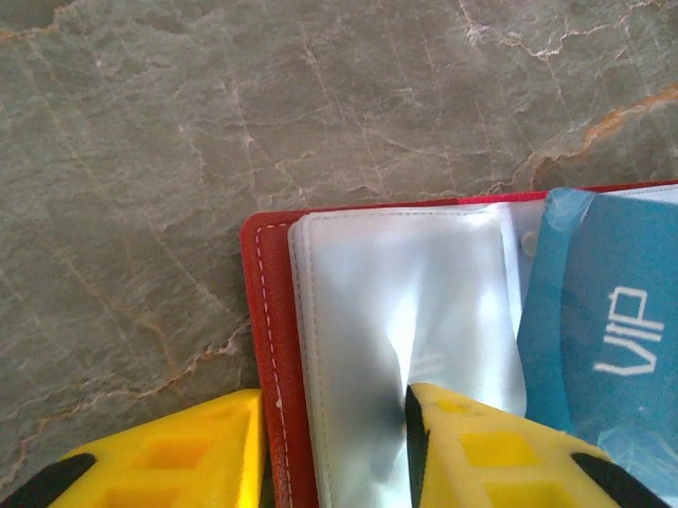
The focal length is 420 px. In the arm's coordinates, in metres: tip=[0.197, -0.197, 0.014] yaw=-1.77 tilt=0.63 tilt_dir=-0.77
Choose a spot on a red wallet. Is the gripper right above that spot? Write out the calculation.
Red wallet: pixel (265, 230)
Spot straight below the gripper: (339, 408)
Offset right in the picture ≈ -0.017 m
Offset up in the picture ≈ 0.039 m
Picture right, in the arm's axes = (cos(yaw), sin(yaw)) = (cos(-1.77), sin(-1.77)) = (-0.198, -0.980)
Picture up, in the arm's axes = (-sin(yaw), cos(yaw)) = (0.980, -0.198)
Move = offset right × picture right + offset up × picture up = -0.017 × (-0.198, -0.980) + 0.039 × (0.980, -0.198) = (0.042, 0.009) m
Goal = tip + move = (0.197, -0.197) + (0.042, 0.009) = (0.239, -0.188) m
Distance to move = √(0.042² + 0.009²) = 0.043 m
Lined up (within 0.02 m)? 0.043 ≥ 0.02, so no
